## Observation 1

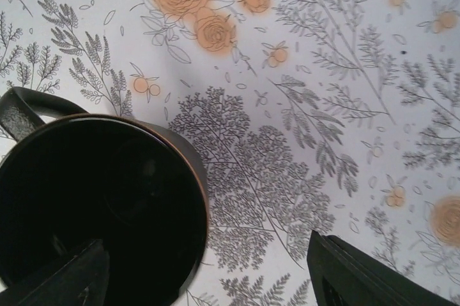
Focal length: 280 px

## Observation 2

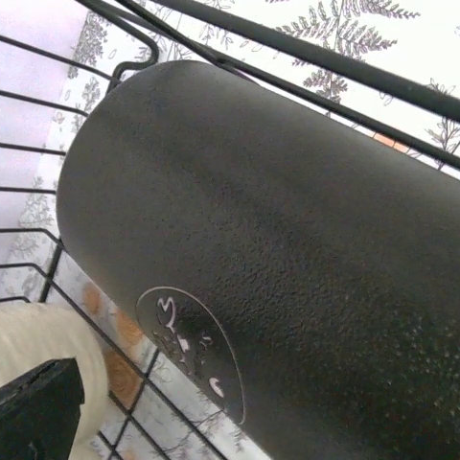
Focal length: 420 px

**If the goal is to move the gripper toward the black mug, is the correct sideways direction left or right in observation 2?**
Right

